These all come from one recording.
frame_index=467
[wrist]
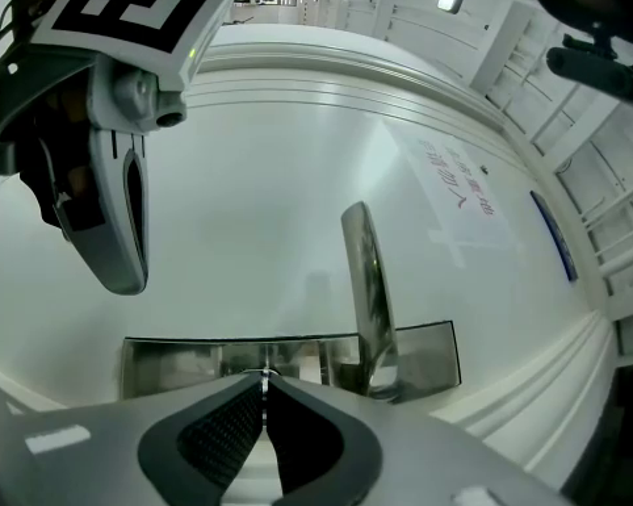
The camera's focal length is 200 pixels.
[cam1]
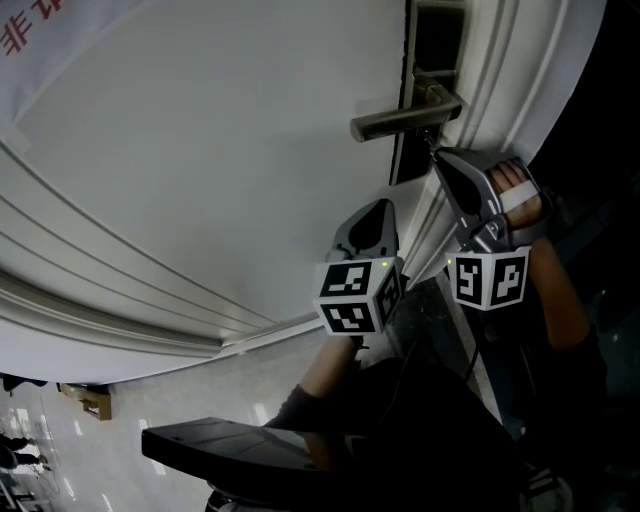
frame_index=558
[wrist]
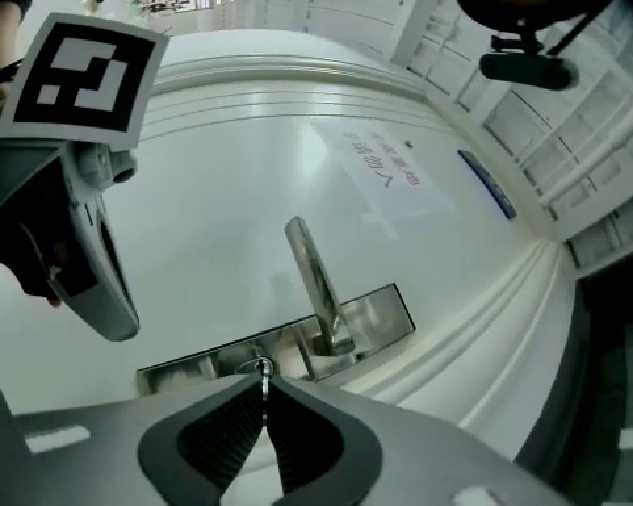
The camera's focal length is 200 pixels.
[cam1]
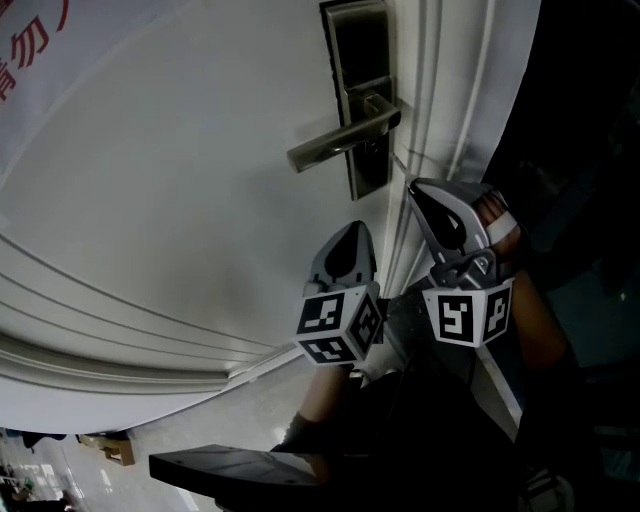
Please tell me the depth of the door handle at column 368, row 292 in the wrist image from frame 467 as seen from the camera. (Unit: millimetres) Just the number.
126
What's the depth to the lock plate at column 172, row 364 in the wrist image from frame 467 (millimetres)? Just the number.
118
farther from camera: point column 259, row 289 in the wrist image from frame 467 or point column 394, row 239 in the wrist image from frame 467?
point column 394, row 239 in the wrist image from frame 467
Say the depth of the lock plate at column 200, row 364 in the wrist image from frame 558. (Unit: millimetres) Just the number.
155
